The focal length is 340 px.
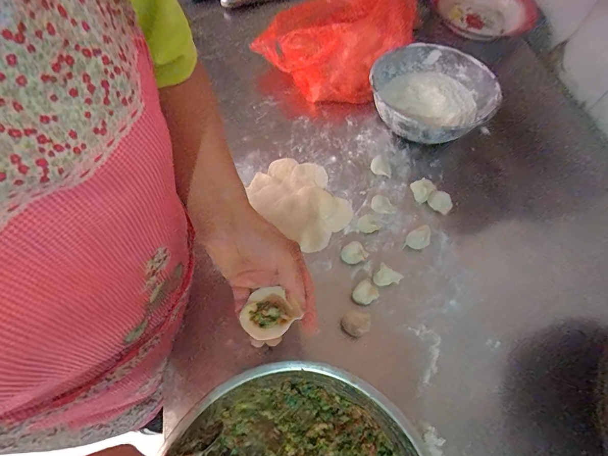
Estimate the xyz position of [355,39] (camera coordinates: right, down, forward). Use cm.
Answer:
(9.3, -33.7, 60.1)

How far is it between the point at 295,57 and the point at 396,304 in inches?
19.32

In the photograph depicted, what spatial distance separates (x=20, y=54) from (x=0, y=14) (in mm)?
16

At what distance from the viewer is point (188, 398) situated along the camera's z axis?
0.429 metres

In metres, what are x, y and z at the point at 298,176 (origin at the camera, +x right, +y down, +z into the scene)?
(-0.010, -0.091, 0.589)

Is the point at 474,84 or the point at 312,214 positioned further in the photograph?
the point at 474,84

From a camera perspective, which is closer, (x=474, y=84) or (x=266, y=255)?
(x=266, y=255)

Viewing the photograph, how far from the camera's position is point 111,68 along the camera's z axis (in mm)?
189

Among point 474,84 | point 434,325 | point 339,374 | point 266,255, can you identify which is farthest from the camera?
point 474,84

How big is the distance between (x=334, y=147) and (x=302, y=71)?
16.6 centimetres

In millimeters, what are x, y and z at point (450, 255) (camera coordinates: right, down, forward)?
(233, 44, 533)

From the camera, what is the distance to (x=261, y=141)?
24.43 inches

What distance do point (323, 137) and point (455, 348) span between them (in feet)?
1.367

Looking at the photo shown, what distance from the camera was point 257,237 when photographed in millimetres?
317

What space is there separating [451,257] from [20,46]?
542mm

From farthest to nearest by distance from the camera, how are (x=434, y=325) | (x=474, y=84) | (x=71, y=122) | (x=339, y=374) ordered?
(x=474, y=84)
(x=434, y=325)
(x=339, y=374)
(x=71, y=122)

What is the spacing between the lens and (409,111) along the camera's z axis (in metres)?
0.647

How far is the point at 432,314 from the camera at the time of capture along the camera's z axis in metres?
0.490

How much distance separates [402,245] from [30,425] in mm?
493

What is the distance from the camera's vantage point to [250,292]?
0.357m

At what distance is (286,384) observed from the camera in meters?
0.398

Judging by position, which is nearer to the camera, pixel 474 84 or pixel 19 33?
pixel 19 33

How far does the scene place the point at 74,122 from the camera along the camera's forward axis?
180mm
